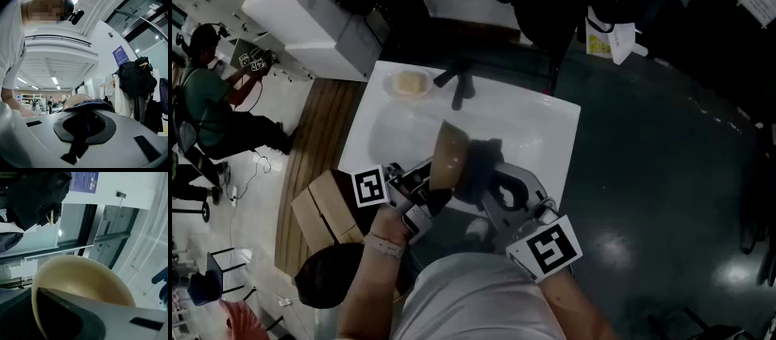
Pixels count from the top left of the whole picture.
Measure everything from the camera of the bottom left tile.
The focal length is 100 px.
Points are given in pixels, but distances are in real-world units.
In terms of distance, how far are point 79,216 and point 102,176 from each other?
2.755 feet

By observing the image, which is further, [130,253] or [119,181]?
[130,253]

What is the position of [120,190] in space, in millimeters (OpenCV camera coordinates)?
(672, -995, 1617)

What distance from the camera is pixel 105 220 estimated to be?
8.329ft

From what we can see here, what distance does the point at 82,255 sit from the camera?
243.0 cm

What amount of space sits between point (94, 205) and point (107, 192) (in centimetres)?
42.3

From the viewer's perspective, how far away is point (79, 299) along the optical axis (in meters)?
0.095

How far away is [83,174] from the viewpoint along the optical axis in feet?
3.373

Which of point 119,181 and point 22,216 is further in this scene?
point 119,181

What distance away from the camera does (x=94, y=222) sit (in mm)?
2009

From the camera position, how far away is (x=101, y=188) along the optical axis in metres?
1.341

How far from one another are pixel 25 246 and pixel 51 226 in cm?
53.7

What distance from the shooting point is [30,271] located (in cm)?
189.3

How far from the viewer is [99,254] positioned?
128.25 inches

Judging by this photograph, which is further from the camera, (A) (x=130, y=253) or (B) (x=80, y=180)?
(A) (x=130, y=253)

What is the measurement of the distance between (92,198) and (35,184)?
1008 mm

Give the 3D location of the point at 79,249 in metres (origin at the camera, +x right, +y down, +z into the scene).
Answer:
(-0.096, -0.143, 2.263)
